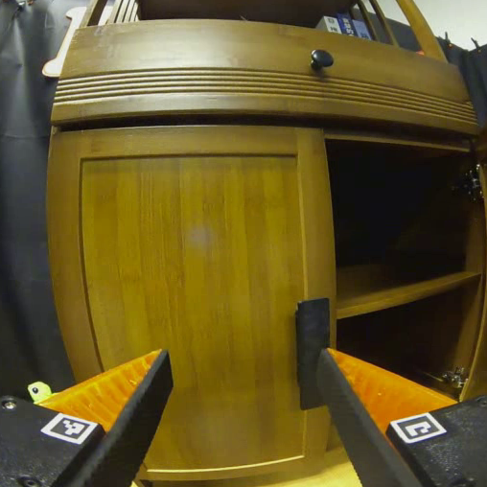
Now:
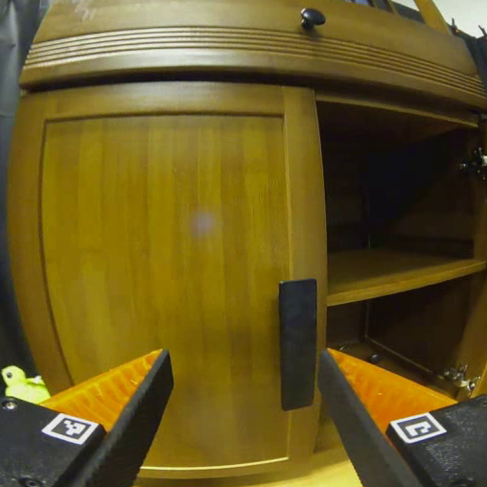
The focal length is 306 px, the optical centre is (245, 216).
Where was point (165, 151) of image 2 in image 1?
[195, 190]
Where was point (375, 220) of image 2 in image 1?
[375, 237]
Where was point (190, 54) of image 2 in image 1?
[212, 97]
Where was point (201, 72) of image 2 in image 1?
[222, 115]
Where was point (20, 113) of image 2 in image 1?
[51, 148]
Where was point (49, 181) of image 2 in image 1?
[88, 216]
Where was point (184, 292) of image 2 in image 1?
[215, 313]
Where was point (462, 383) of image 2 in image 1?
[459, 385]
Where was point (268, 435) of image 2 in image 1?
[283, 437]
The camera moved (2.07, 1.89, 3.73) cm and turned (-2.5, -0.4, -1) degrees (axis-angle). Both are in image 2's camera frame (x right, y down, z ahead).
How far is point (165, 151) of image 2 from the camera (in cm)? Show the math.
In image 1: (195, 190)
Lens distortion: too large to triangulate
Depth by eye ≈ 23.0 cm
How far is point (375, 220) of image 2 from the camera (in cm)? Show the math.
In image 1: (375, 237)
Lens distortion: too large to triangulate
Depth by eye ≈ 61.3 cm
